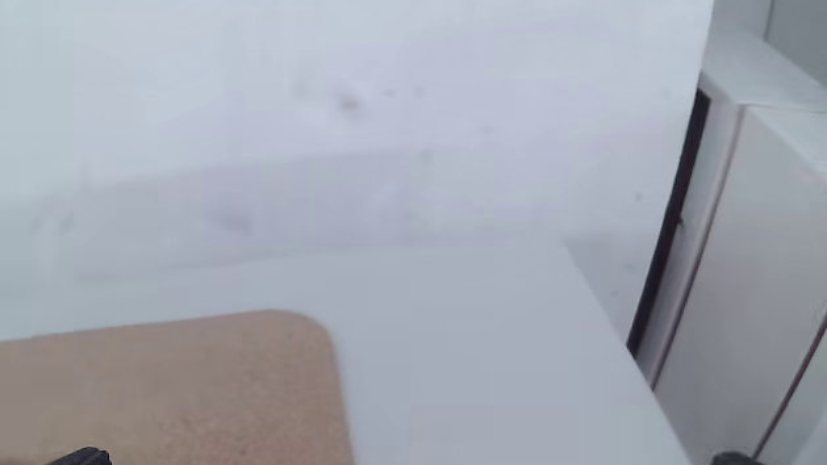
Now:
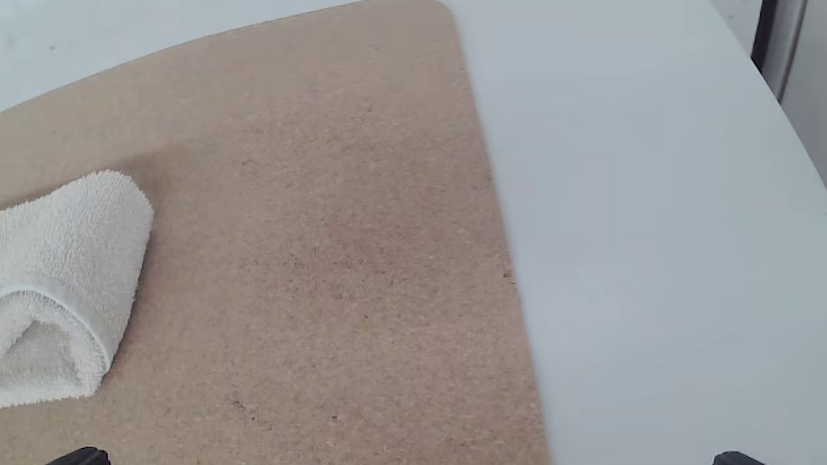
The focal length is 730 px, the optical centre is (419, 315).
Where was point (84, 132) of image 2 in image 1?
out of view
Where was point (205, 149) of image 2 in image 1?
hidden
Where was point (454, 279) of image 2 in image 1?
out of view
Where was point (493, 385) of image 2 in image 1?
out of view
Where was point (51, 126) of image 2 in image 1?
out of view
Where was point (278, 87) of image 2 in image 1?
[152, 409]
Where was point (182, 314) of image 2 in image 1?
out of view
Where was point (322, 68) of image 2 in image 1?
[197, 394]
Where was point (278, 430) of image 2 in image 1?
out of view
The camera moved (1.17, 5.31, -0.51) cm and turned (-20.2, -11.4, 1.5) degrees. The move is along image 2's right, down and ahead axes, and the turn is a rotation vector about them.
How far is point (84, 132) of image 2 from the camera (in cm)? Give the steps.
Same point in image 1: out of view, so can't triangulate
Estimated depth: about 42.8 cm
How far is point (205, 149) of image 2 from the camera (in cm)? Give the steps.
Same point in image 1: hidden, so can't triangulate
Estimated depth: about 39.6 cm
